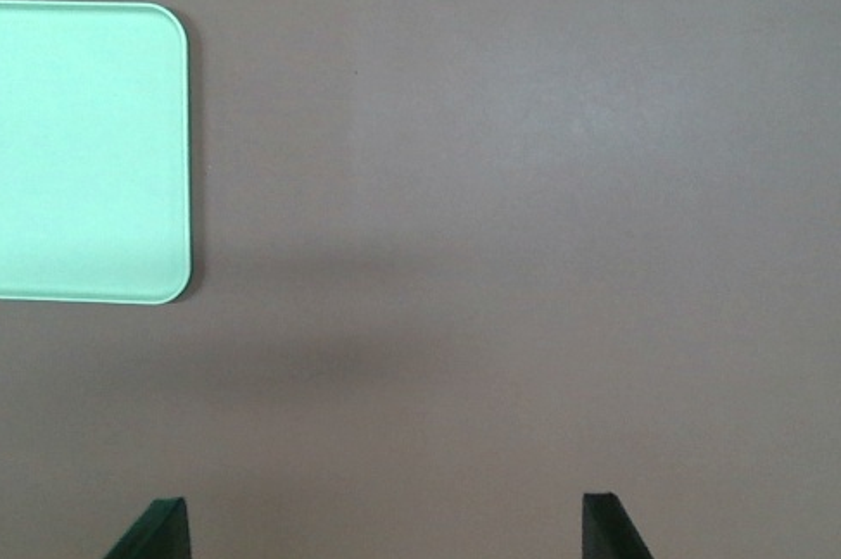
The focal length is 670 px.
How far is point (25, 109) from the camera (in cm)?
59.6
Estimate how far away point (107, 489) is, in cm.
64.6
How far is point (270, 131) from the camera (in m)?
0.596
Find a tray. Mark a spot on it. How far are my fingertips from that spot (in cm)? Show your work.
Where the fingertips would meet: at (386, 504), depth ~ 16.4 cm
Tray: at (33, 119), depth ~ 59.7 cm
Forward = object depth - fingertip depth = 59.7 - 16.4 = 43.3 cm
Right of the fingertips ~ -34.7 cm
Down from the fingertips ~ -18.8 cm
Straight-line distance = sqrt(forward**2 + right**2 + down**2) = sqrt(43.3**2 + (-34.7)**2 + (-18.8)**2) = 58.6 cm
